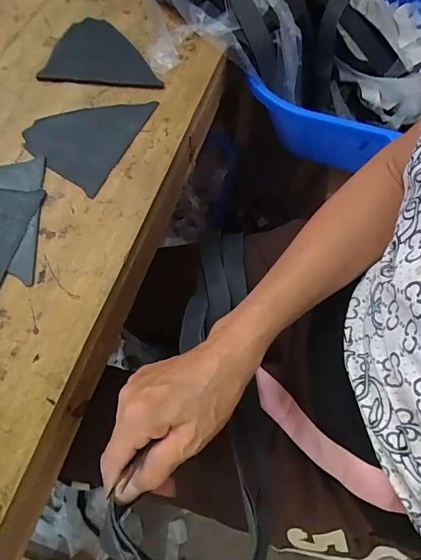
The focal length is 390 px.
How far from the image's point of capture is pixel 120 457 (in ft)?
0.835

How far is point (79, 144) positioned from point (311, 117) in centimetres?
28.2

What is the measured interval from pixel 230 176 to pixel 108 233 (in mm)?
824

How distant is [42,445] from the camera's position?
0.301m

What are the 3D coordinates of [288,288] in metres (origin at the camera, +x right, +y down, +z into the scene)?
(0.060, 0.006, 0.300)

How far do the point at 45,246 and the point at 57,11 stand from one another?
33.4 centimetres

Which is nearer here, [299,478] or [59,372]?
[59,372]

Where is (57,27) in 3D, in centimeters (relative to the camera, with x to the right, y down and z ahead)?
(-18.6, -30.8, 47.5)

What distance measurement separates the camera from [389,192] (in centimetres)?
31.7

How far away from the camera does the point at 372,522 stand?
327 mm

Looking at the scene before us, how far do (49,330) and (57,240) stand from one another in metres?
0.086

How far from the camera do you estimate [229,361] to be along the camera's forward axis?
0.272 metres

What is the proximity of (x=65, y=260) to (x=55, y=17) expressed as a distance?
34.1cm

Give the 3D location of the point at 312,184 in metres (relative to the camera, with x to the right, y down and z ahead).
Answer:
(0.244, -0.227, 0.930)

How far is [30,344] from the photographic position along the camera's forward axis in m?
0.323

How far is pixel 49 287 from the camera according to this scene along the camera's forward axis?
13.49 inches

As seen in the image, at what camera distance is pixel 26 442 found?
11.56 inches

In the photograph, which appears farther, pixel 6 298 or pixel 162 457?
pixel 6 298

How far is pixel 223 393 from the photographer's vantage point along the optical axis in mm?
265

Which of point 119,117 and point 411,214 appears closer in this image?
point 411,214

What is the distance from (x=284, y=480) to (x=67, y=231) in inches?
12.33

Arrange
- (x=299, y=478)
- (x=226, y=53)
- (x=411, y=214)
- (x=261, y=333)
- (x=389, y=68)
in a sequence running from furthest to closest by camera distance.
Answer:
1. (x=389, y=68)
2. (x=226, y=53)
3. (x=299, y=478)
4. (x=261, y=333)
5. (x=411, y=214)

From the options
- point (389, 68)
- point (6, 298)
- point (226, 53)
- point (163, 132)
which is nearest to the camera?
point (6, 298)
